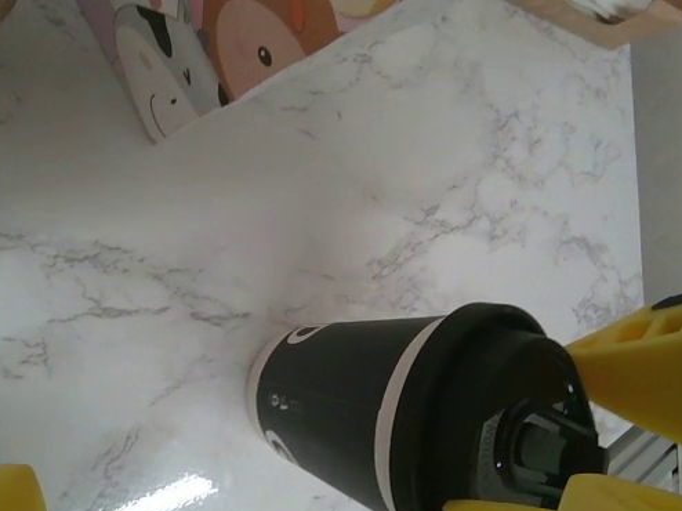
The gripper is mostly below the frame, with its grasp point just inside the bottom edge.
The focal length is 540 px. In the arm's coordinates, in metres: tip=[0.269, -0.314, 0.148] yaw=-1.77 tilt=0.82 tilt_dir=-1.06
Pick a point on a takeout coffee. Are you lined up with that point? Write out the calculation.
Takeout coffee: pixel (369, 408)
Where the gripper would land if lowered straight down: (71, 400)
Offset right in the image: about 0.065 m
Offset up in the image: about 0.004 m
Image right, in the arm's axes = (cos(yaw), sin(yaw)) = (cos(-1.77), sin(-1.77)) = (-0.198, -0.980)
Image up, in the arm's axes = (-sin(yaw), cos(yaw)) = (0.980, -0.198)
Move = offset right * image right + offset up * image up = 0.065 * (-0.198, -0.980) + 0.004 * (0.980, -0.198) = (-0.009, -0.064) m
New position = tip + move = (0.269, -0.314) + (-0.009, -0.064) = (0.260, -0.378) m
Length of the move = sqrt((-0.009)^2 + (-0.064)^2) = 0.065 m
Lined up (within 0.02 m)? 0.065 >= 0.02, so no
